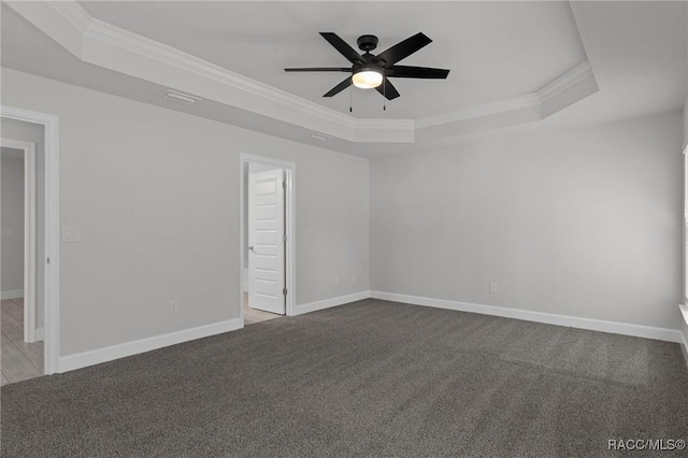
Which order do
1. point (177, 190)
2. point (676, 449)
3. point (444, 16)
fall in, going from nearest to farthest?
point (676, 449) → point (444, 16) → point (177, 190)

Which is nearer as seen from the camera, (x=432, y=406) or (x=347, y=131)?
(x=432, y=406)

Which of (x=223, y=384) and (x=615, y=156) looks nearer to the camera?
(x=223, y=384)

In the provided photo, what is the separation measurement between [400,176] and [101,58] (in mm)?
4544

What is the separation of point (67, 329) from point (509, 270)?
17.0 feet

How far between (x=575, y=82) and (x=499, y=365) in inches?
113

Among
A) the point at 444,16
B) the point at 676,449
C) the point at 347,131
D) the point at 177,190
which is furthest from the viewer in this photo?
the point at 347,131

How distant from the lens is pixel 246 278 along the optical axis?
798 cm

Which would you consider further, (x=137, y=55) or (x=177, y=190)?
(x=177, y=190)

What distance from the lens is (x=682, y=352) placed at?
3898 mm

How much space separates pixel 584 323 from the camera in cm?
484

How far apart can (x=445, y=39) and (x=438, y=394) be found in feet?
9.36

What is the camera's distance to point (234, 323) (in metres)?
4.85

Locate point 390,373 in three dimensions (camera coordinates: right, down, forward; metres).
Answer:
(0.40, 1.24, 3.37)

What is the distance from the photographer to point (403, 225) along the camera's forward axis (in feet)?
21.6

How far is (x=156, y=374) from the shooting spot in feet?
11.0

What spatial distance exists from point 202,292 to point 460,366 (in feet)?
9.55

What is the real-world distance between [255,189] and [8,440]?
436cm

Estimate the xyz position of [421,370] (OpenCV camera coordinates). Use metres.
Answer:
(0.68, 1.24, 3.44)

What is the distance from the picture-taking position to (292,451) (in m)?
2.21

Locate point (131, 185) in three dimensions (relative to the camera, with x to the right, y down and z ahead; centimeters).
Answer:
(-212, -44, 392)

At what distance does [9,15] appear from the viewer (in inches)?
93.0

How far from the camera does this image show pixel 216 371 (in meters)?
3.43
